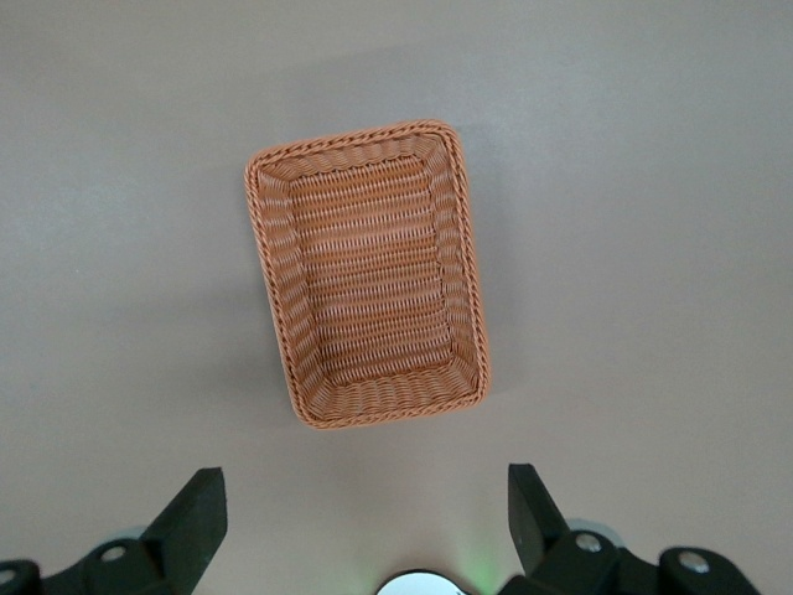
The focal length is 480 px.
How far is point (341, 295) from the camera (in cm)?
61.4
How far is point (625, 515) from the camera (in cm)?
67.6
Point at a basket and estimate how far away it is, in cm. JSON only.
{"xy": [362, 217], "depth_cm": 59.3}
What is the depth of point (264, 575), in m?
0.705
